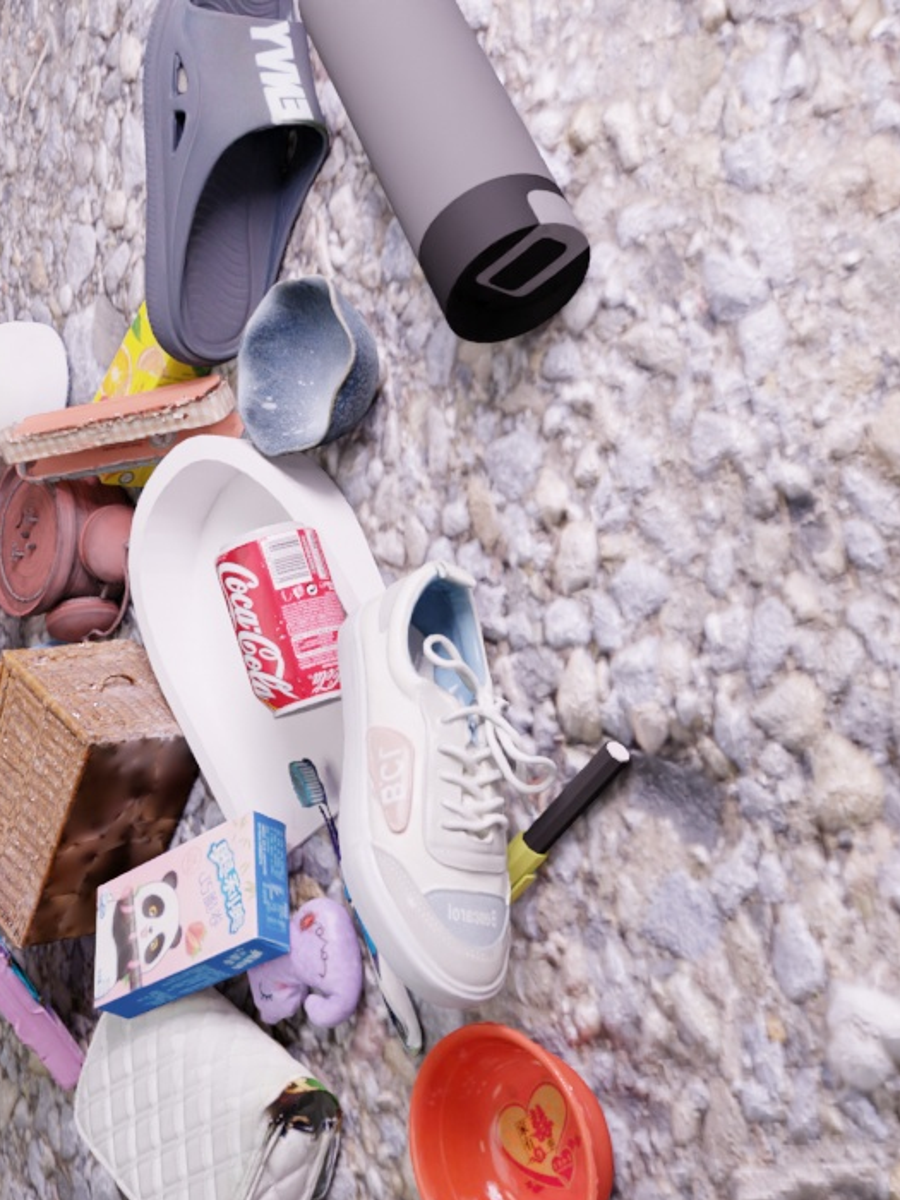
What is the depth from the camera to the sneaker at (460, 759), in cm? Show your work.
Opposite edges: (443, 563), (451, 1007)
Actual size across the view: about 23.1 cm
Size in pixels = sqrt((451 - 443)^2 + (1007 - 563)^2) = 444 px
Focal length: about 1570 px
Depth = focal length * actual size / size in pixels = 1570 * 23.1 / 444 = 81.7 cm
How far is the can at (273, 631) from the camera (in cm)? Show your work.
Opposite edges: (262, 528), (315, 704)
Actual size across the view: about 10.7 cm
Size in pixels = sqrt((315 - 262)^2 + (704 - 528)^2) = 184 px
Depth = focal length * actual size / size in pixels = 1570 * 10.7 / 184 = 91.3 cm
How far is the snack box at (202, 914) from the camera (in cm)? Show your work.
Opposite edges: (94, 961), (288, 877)
Actual size across the view: about 13.4 cm
Size in pixels = sqrt((288 - 94)^2 + (961 - 877)^2) = 211 px
Depth = focal length * actual size / size in pixels = 1570 * 13.4 / 211 = 99.7 cm
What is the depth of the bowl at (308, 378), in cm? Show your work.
Opposite edges: (308, 276), (308, 451)
Actual size across the view: about 10.6 cm
Size in pixels = 451 - 276 = 175 px
Depth = focal length * actual size / size in pixels = 1570 * 10.6 / 175 = 95.1 cm
